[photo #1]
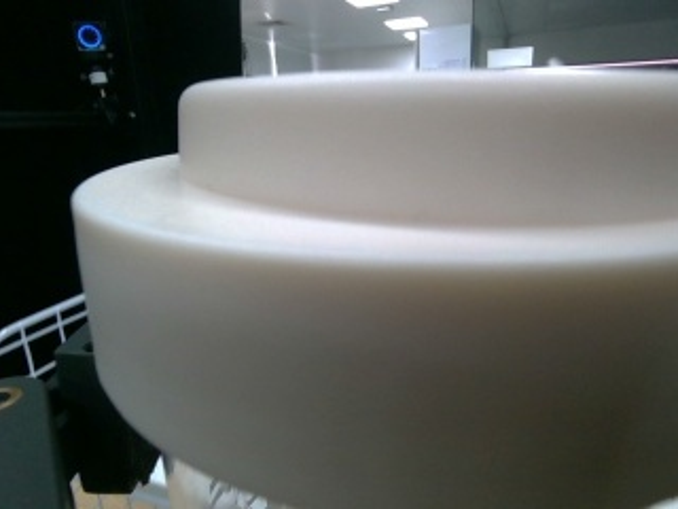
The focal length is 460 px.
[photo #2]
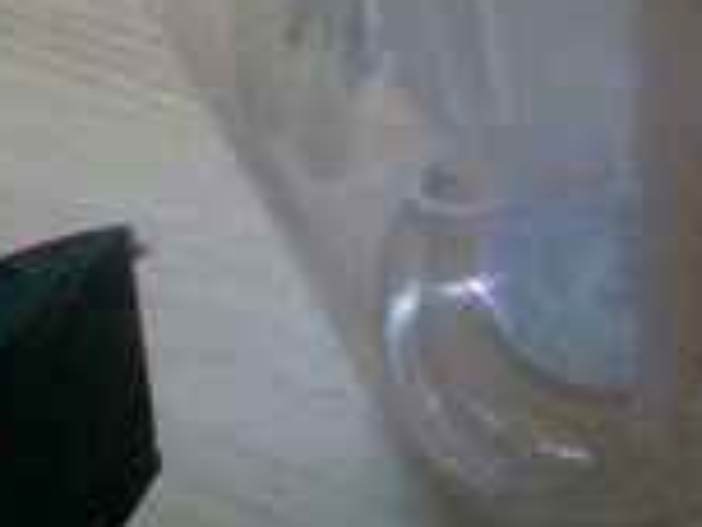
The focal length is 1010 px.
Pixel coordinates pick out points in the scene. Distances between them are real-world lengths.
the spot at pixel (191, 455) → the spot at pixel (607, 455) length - 0.059 meters
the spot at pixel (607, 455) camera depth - 0.135 meters
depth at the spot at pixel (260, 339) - 0.159 meters
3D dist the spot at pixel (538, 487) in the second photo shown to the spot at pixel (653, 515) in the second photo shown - 0.016 meters
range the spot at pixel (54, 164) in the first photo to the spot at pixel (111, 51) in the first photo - 0.317 meters
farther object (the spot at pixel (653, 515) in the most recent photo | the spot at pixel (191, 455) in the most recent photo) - The spot at pixel (191, 455) in the most recent photo
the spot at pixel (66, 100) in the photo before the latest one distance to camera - 1.164 meters
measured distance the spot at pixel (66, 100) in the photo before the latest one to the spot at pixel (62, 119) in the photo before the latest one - 0.059 meters
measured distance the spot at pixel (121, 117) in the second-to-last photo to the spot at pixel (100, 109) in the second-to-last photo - 0.054 meters
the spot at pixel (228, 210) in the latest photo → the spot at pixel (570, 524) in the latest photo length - 0.077 meters
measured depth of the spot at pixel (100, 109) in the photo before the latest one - 1.192 meters
